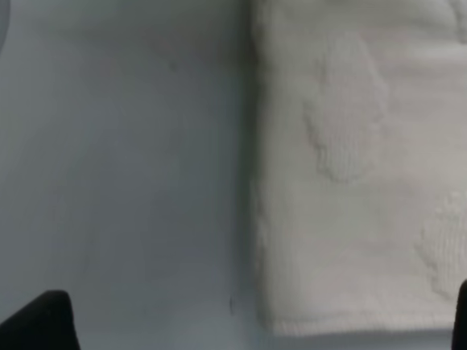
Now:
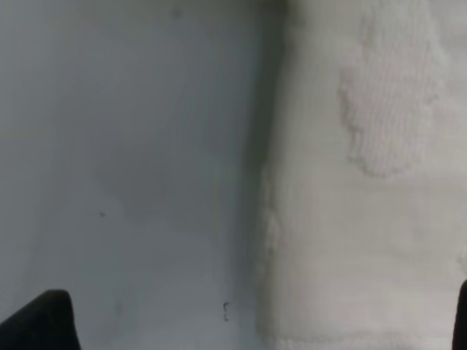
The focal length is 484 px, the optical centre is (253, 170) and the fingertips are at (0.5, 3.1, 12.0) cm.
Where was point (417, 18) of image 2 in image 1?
[358, 58]
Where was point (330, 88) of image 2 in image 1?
[297, 117]
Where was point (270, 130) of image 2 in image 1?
[255, 152]
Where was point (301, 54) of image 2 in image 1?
[272, 92]
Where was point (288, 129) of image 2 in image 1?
[268, 149]
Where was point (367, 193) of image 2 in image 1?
[334, 196]
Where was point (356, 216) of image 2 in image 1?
[327, 216]
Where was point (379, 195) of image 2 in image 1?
[344, 198]
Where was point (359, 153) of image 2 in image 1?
[325, 165]
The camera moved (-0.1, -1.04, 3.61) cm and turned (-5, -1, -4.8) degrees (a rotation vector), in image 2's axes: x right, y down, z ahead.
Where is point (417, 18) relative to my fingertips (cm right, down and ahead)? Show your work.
In image 1: (358, 58)
Lens distortion: small
Corrected for the turn = (358, 58) rotated by (5, 1, 4.8) degrees = (381, 22)
Disparity in x = 381 − 417 = -36 px
Pixels from centre = 381 − 253 = 128 px
Depth = (focal length × move right − pixels from centre × move ahead) / disparity = (484 × (-0.1) − 128 × 3.61) / (-36) = (-48.4 − 462.08) / (-36) = -510.48 / (-36) = 14.2 cm
Right of the camera = (x − centre x) × depth / focal length = (417 − 253) × 14.2 / 484 = 4.8 cm
Down from the camera = (y − centre y) × depth / focal length = (18 − 170) × 14.2 / 484 = -4.5 cm
Offset = (right, down, depth) − fingertips = (4.8, -4.5, 14.2) − (0.5, 3.1, 12.0) = (4.3, -7.6, 2.2) cm
Would closing now pinch that exact spot? no
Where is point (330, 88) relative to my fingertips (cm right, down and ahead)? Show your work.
In image 1: (297, 117)
Lens distortion: small
Corrected for the turn = (297, 117) rotated by (5, 1, 4.8) degrees = (312, 78)
Disparity in x = 312 − 330 = -18 px
Pixels from centre = 312 − 253 = 59 px
Depth = (focal length × move right − pixels from centre × move ahead) / disparity = (484 × (-0.1) − 59 × 3.61) / (-18) = (-48.4 − 212.99) / (-18) = -261.39 / (-18) = 14.5 cm
Right of the camera = (x − centre x) × depth / focal length = (330 − 253) × 14.5 / 484 = 2.3 cm
Down from the camera = (y − centre y) × depth / focal length = (88 − 170) × 14.5 / 484 = -2.5 cm
Offset = (right, down, depth) − fingertips = (2.3, -2.5, 14.5) − (0.5, 3.1, 12.0) = (1.8, -5.6, 2.5) cm
Would closing now pinch that exact spot? no
